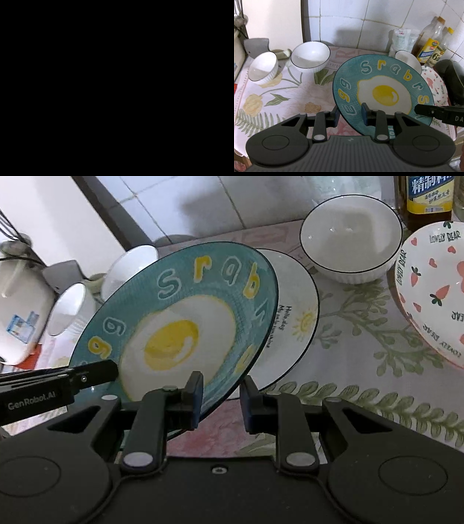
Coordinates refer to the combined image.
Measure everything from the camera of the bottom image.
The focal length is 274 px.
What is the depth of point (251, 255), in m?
0.199
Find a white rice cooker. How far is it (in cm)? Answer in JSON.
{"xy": [5, 310], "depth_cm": 49.0}
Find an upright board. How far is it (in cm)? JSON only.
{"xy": [49, 189], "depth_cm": 38.0}
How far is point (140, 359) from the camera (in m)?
0.214
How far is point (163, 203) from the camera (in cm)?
43.2
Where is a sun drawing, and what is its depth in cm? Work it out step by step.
Pixel: (304, 325)
Opposite edges: (297, 339), (311, 308)
Size in the image = sqrt((311 - 297)**2 + (339 - 308)**2) = 34 px
Actual size ~ 3.5 cm
Depth = focal length * actual size / size in the image = 274 * 3.5 / 34 = 28.2 cm
